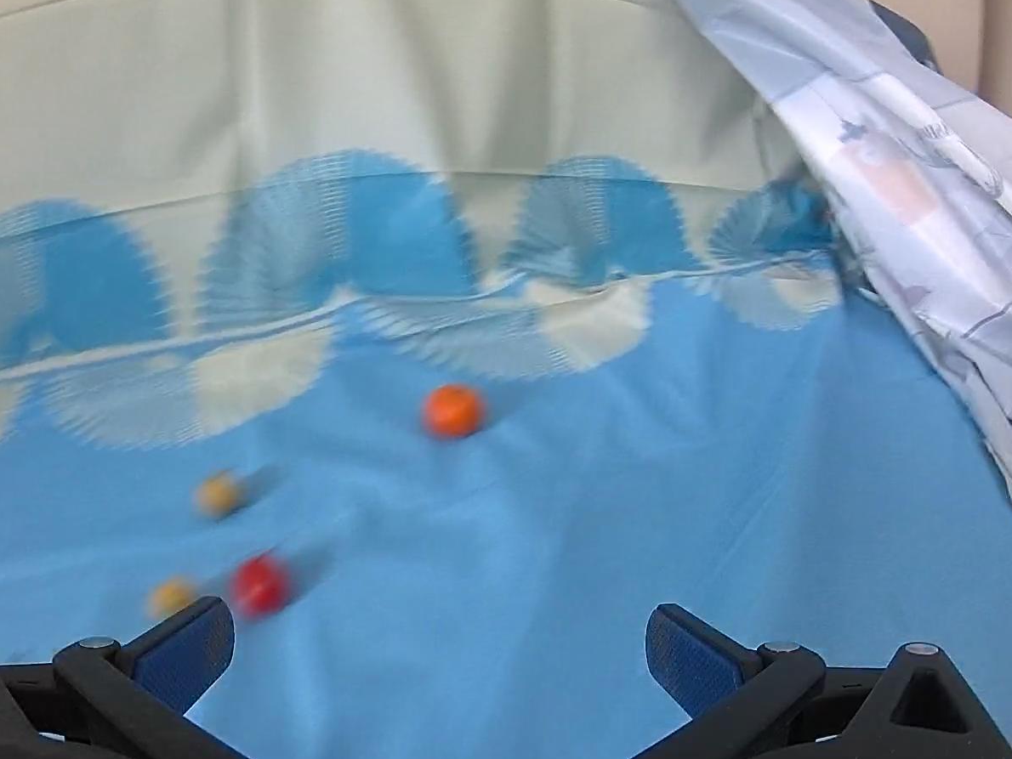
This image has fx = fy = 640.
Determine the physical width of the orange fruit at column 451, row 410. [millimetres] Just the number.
42
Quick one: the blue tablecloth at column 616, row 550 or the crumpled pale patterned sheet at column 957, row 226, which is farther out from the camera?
crumpled pale patterned sheet
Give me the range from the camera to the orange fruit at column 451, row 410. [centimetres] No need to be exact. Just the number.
42
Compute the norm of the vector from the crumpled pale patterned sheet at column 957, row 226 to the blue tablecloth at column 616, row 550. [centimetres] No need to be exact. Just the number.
51
